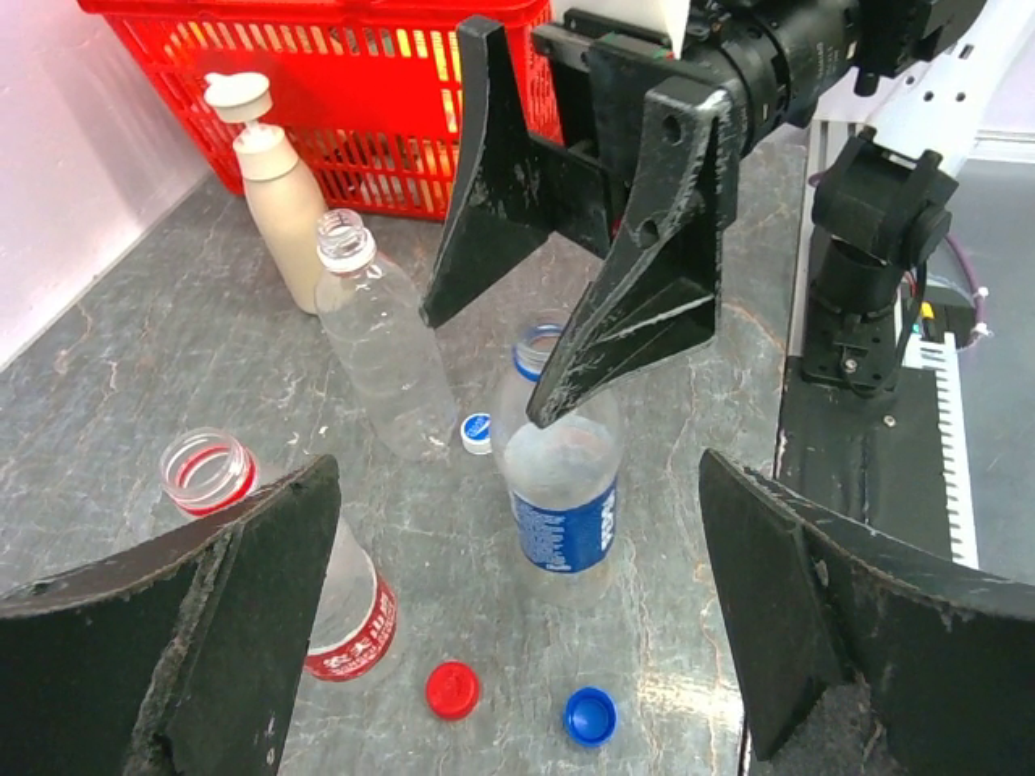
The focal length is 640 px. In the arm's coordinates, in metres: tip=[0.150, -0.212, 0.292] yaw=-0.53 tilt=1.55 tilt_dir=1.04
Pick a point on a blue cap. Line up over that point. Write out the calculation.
Blue cap: at (591, 715)
Going straight down, the gripper lands at: (583, 730)
Error right in the picture: about 0.004 m
Error up in the picture: about 0.008 m
Picture right, in the arm's axes = (cos(yaw), sin(yaw)) = (cos(-0.53), sin(-0.53)) = (0.863, -0.506)
Picture up, in the arm's axes = (-sin(yaw), cos(yaw)) = (0.506, 0.863)
Move = error right * picture right + error up * picture up = 0.004 * (0.863, -0.506) + 0.008 * (0.506, 0.863) = (0.008, 0.005) m
Target = tip + move = (0.150, -0.212) + (0.008, 0.005) = (0.158, -0.207) m
Length of the move = sqrt(0.008^2 + 0.005^2) = 0.009 m
Lined up already (within 0.02 m)? 0.009 < 0.02, so yes
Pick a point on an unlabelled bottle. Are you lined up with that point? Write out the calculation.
Unlabelled bottle: at (367, 299)
Going straight down, the gripper lands at: (583, 730)
Error right in the picture: about -0.104 m
Error up in the picture: about 0.196 m
Picture right, in the arm's axes = (cos(yaw), sin(yaw)) = (cos(-0.53), sin(-0.53)) = (0.863, -0.506)
Picture up, in the arm's axes = (-sin(yaw), cos(yaw)) = (0.506, 0.863)
Move = error right * picture right + error up * picture up = -0.104 * (0.863, -0.506) + 0.196 * (0.506, 0.863) = (0.009, 0.222) m
Target = tip + move = (0.150, -0.212) + (0.009, 0.222) = (0.159, 0.010) m
Length of the move = sqrt(0.009^2 + 0.222^2) = 0.222 m
Lined up (within 0.02 m)? 0.222 >= 0.02, so no
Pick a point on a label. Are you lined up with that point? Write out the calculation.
Label: at (561, 540)
Going straight down, the gripper lands at: (583, 730)
Error right in the picture: about -0.001 m
Error up in the picture: about 0.063 m
Picture right, in the arm's axes = (cos(yaw), sin(yaw)) = (cos(-0.53), sin(-0.53)) = (0.863, -0.506)
Picture up, in the arm's axes = (-sin(yaw), cos(yaw)) = (0.506, 0.863)
Move = error right * picture right + error up * picture up = -0.001 * (0.863, -0.506) + 0.063 * (0.506, 0.863) = (0.031, 0.055) m
Target = tip + move = (0.150, -0.212) + (0.031, 0.055) = (0.181, -0.157) m
Length of the move = sqrt(0.031^2 + 0.055^2) = 0.063 m
Lined up (within 0.02 m)? 0.063 >= 0.02, so no
